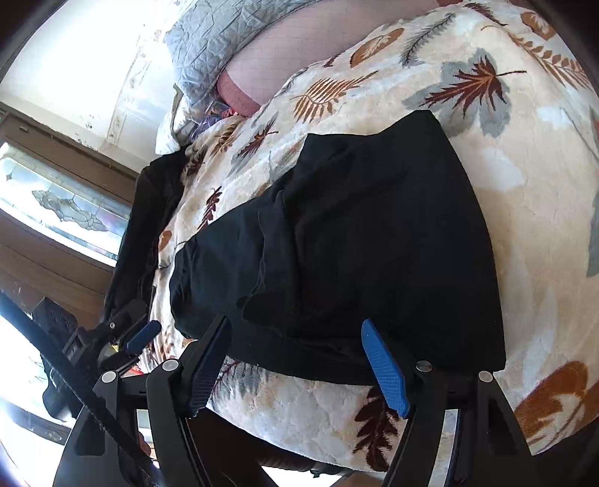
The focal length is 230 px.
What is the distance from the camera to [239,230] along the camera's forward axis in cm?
25.4

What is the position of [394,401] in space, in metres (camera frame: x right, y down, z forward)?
(0.035, 0.050, 0.064)

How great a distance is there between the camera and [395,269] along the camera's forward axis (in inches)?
4.94

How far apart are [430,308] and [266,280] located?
0.368 ft

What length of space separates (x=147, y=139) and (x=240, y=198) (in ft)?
3.93

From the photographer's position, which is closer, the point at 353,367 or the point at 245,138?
the point at 353,367

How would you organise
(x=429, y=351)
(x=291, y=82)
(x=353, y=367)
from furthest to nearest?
1. (x=291, y=82)
2. (x=353, y=367)
3. (x=429, y=351)

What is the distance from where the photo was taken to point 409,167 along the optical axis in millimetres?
134

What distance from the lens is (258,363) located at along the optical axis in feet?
0.56

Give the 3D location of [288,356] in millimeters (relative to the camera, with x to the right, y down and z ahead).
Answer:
(-5, 70, 153)

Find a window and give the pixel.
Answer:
[56, 210]

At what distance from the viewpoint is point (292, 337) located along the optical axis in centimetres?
14.3

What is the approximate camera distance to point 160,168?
70.1cm

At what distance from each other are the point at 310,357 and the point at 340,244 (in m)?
0.08

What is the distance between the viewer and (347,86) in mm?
267

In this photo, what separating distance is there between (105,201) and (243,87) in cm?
103.3

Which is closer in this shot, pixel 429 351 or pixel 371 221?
pixel 429 351

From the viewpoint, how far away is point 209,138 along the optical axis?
648mm
